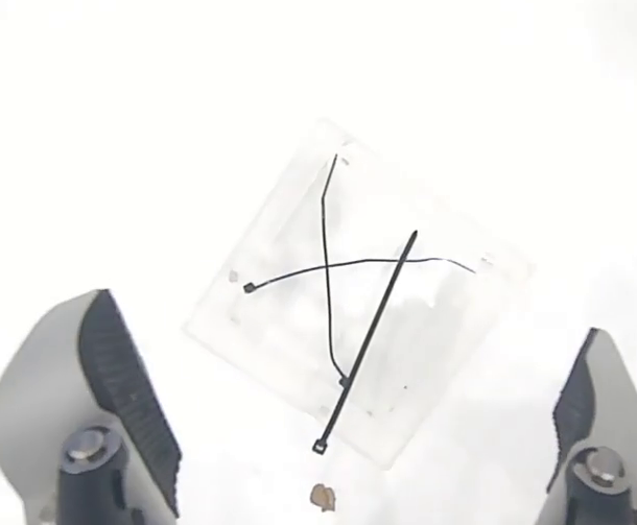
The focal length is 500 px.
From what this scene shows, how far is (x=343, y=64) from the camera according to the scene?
215 millimetres

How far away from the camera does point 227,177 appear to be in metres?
0.222

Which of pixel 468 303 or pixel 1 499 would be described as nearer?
pixel 468 303

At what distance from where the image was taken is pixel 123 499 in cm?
7.0

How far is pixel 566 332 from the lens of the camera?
0.207m

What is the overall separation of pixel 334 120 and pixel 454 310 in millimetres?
96

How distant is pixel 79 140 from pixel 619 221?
0.236m

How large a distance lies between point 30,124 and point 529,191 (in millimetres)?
221

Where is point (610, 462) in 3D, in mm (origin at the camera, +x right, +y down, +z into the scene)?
(50, 34, 80)

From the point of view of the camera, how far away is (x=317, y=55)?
217 millimetres

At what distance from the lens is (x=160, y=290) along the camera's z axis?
22.6 cm

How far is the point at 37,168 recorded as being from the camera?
23.2cm

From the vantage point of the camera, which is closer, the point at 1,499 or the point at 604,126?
the point at 604,126

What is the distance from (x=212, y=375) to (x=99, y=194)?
0.095m

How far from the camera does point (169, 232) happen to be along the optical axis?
0.225 meters

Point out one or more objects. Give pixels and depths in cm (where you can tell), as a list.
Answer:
- thickest zip tie [358,358]
- small clear plate [443,377]
- small brown scrap [323,496]: 21.9 cm

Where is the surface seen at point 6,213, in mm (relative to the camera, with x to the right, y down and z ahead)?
(-142, -22, 234)
